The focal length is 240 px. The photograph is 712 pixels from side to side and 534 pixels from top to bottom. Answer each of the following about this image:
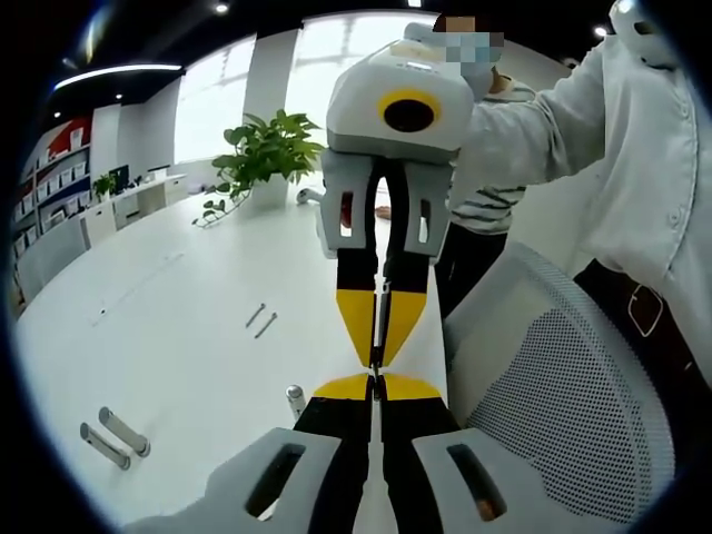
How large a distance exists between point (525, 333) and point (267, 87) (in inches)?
123.42

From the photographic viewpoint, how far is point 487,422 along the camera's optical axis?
203mm

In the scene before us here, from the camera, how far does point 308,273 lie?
1.388 feet

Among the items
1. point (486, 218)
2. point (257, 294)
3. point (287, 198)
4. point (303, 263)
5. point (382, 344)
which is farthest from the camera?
point (287, 198)

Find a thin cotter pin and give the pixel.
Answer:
(381, 317)

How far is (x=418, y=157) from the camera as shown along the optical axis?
13.0 cm

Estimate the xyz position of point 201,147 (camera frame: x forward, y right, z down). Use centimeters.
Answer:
(243.4, -252.5, -183.2)

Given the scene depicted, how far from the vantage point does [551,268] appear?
0.698ft

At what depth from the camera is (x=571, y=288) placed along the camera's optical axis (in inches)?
7.11

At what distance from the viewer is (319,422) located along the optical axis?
0.214ft

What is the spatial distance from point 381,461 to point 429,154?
24.2 cm

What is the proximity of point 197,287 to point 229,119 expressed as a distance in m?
3.20

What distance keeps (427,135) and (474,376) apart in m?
0.28

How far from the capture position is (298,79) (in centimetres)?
189.6

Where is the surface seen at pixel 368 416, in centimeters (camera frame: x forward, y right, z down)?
(7.3, -0.1, 5.2)

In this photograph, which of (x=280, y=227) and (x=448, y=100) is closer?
(x=448, y=100)

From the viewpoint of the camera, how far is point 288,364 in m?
0.24

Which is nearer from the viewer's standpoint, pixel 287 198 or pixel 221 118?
pixel 287 198
